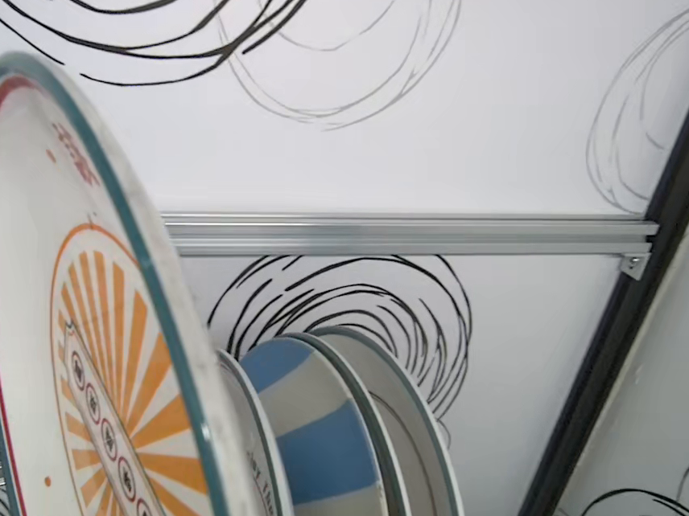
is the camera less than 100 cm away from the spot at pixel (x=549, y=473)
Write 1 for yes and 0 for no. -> 1
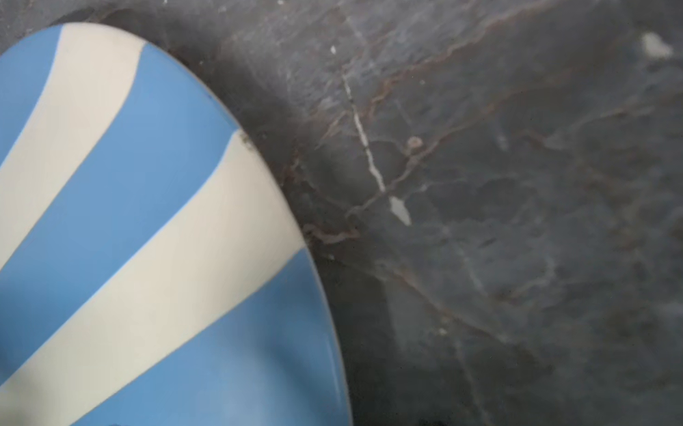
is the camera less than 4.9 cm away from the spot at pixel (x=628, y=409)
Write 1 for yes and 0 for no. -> 0
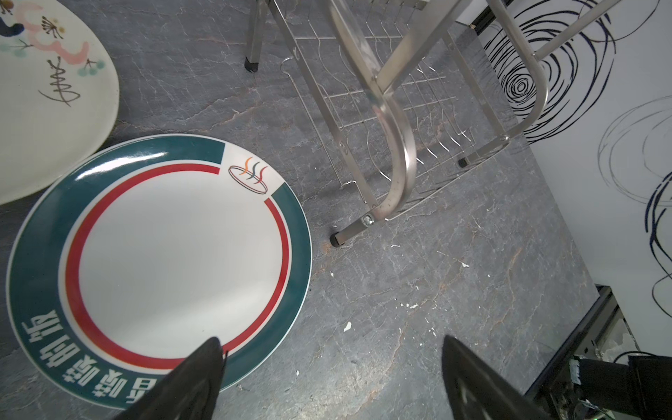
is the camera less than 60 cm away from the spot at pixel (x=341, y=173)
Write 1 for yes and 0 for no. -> 1
